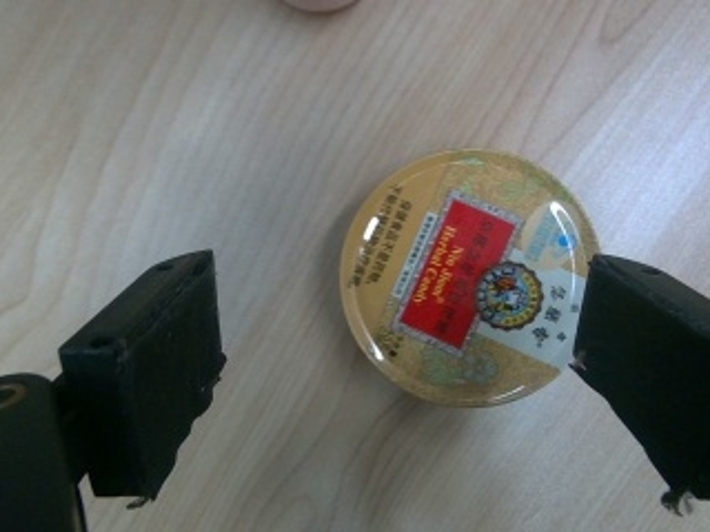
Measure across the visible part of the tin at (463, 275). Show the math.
Physical size ≈ 6.9 cm
Endpoints: (433, 400), (495, 150)
Apparent size = √((495 - 433)² + (400 - 150)²) = 258 px
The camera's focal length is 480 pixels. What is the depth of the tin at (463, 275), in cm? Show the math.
Distance from the camera = focal length · physical size / apparent size = 480 · 6.9 / 258 = 12.8 cm
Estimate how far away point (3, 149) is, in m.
0.17
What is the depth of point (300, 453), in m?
0.16
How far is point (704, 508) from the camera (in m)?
0.14
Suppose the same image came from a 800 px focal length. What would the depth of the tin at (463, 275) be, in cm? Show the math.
Distance from the camera = focal length · physical size / apparent size = 800 · 6.9 / 258 = 21.4 cm
